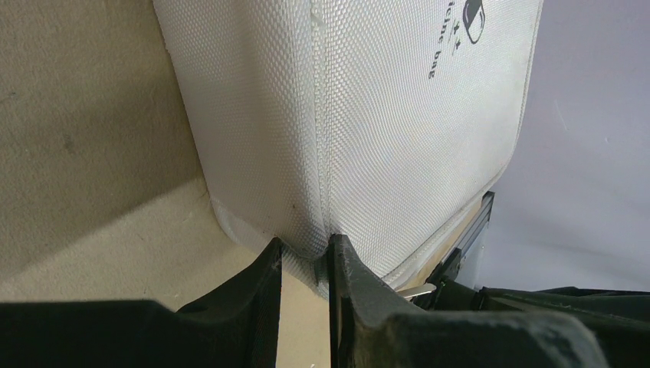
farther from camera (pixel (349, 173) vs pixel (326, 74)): pixel (349, 173)
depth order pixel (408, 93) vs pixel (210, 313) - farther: pixel (408, 93)
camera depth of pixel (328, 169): 0.121 meters
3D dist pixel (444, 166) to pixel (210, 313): 0.163 meters
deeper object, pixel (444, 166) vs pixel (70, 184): pixel (444, 166)
